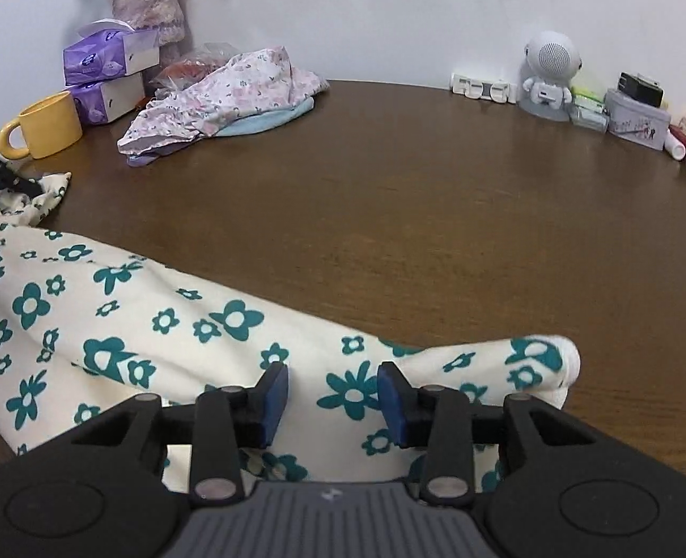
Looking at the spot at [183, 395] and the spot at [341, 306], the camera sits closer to the spot at [183, 395].
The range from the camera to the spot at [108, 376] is 6.1 inches.
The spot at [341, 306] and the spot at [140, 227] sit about 7.4 inches from each other.
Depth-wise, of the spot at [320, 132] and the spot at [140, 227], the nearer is the spot at [140, 227].
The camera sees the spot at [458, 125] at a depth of 17.7 inches.
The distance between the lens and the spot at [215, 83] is 18.8 inches.
